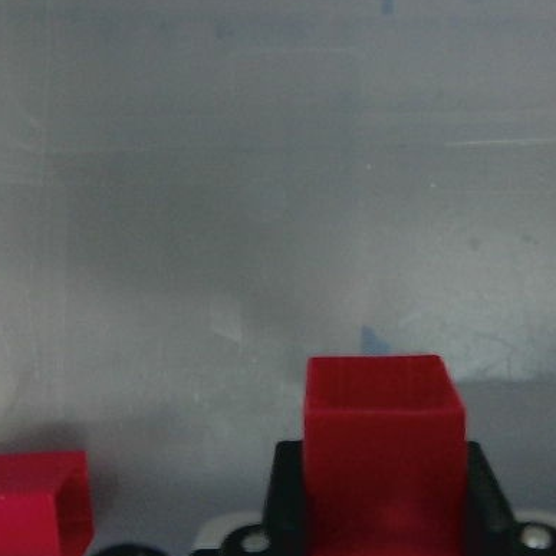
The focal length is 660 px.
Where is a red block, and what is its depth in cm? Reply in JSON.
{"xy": [384, 418], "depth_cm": 13.3}
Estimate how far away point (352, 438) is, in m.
0.132
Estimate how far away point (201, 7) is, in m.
0.219
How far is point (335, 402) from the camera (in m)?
0.136
